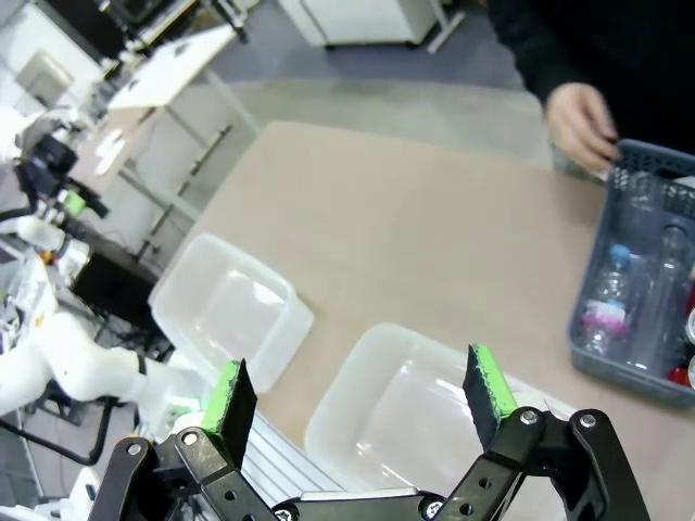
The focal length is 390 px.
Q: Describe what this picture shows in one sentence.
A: A gripper with green-edged fingers is held over a tan table with two clear plastic containers, while a person in dark clothes stands beside a grey basket holding bottles and other items.
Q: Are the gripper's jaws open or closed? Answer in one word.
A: Open
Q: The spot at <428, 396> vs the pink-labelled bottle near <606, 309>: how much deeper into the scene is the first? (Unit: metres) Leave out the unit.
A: 0.083
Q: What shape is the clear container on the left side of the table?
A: It is roughly rectangular with rounded corners.
